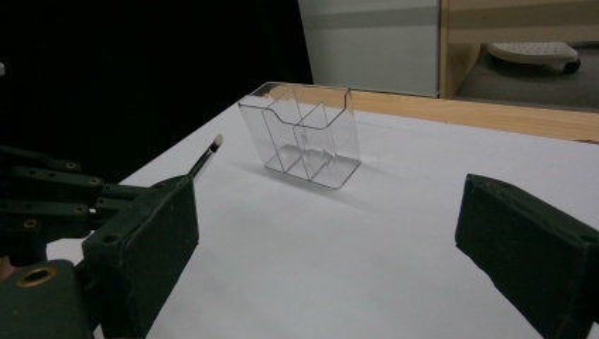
Q: Is the spot at (173, 322) at less than 20 centimetres from the camera? Answer in JSON.
A: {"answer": false}
Q: depth from camera for the spot at (481, 17)
(in centimeters) Answer in JSON.
A: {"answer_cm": 119.2}
Q: Estimate the distance that separates the spot at (427, 85) and the spot at (558, 270). (in centimeters) Answer in JSON.
A: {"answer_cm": 156.2}
Q: Depth-wise, the spot at (540, 301) or the spot at (359, 24): which comes first? Answer in JSON.
A: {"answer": "spot at (540, 301)"}
